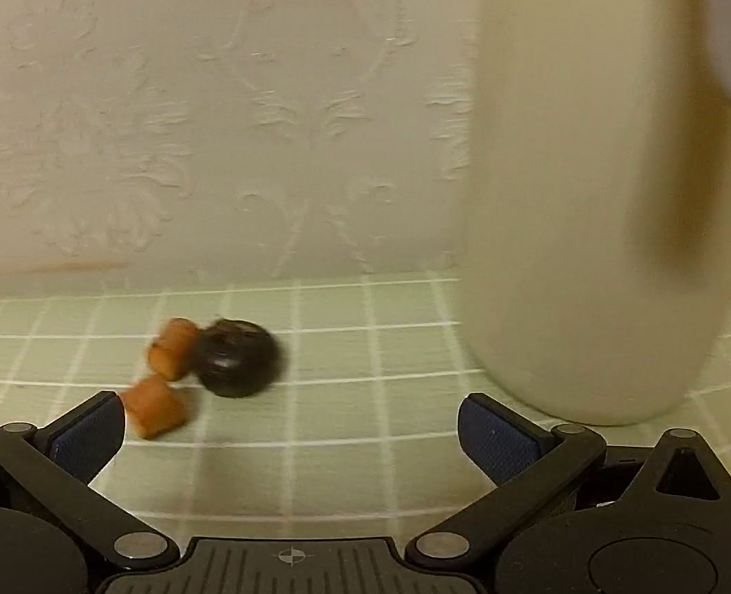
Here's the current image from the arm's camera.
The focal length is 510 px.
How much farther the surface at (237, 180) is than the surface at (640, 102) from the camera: 5.8 in.
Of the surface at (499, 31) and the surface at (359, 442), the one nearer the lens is the surface at (499, 31).
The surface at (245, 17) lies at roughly 8.6 in from the camera.
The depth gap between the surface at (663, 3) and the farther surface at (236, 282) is 7.3 in.
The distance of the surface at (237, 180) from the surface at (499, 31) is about 6.5 in.
